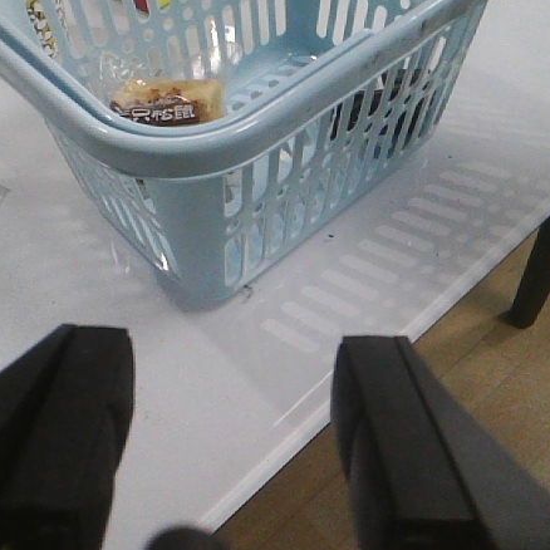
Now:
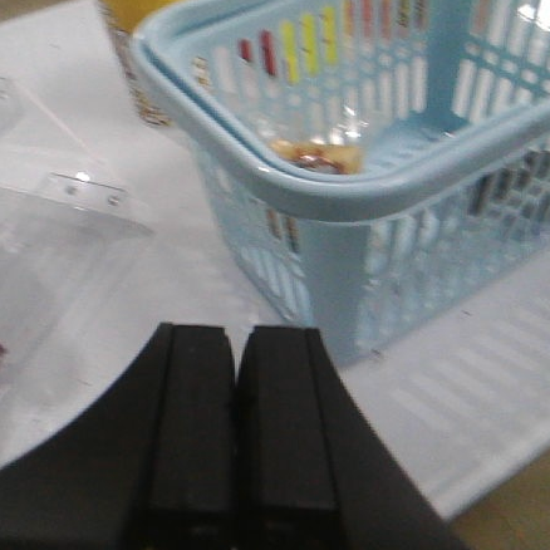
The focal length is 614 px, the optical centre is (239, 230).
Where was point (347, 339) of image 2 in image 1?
[218, 283]
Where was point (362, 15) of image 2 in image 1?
out of view
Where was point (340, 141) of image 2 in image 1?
[201, 74]
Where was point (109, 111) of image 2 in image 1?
out of view
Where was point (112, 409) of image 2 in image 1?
on the gripper
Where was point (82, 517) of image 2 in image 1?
on the gripper
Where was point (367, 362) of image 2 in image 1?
[238, 298]
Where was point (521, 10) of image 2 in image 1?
out of view
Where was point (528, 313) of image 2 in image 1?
[390, 230]
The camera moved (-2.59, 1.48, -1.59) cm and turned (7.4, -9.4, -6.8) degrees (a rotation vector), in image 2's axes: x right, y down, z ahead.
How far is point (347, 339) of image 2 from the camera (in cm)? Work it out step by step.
In image 1: (218, 283)
Lens distortion: small
With the camera's turn undone = (218, 283) rotated by (-7.4, 9.4, 6.8) degrees = (309, 368)
Disparity in x = 309 - 347 = -38 px
Pixels from centre = 309 - 239 = 70 px
Depth = (focal length * move right - pixels from centre * move ahead) / disparity = (614 * (-2.59) - 70 * (-1.59)) / (-38) = (-1590.26 - (-111.3)) / (-38) = -1478.96 / (-38) = 38.9 cm
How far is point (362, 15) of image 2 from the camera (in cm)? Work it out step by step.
In image 1: out of view, so can't triangulate
Depth by eye ≈ 48.7 cm
